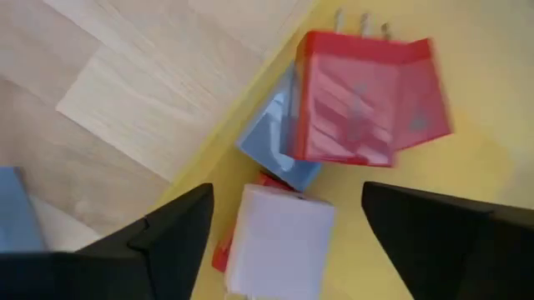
If this shot were printed on clear film and looked at from the back, would the red block at 363,99 appear on the left or right of the white block at 279,242?
Left.
If the white block at 279,242 started tipping sideways toward the red block at 363,99, which side of the white block at 279,242, right or left as the camera sees it, would need a brace?
Right.
